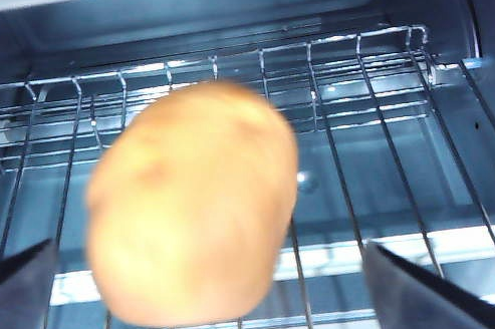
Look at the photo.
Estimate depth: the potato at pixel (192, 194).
Approximately 122 millimeters.
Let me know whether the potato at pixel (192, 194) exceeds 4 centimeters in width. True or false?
True.
